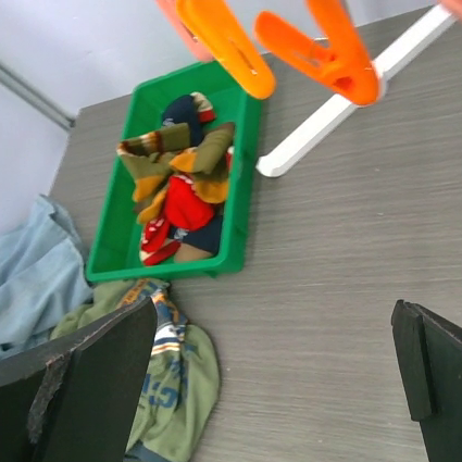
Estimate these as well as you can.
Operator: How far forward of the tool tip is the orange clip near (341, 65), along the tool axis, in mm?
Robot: 82 mm.
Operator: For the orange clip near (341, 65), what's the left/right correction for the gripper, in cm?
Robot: 2.6 cm right.
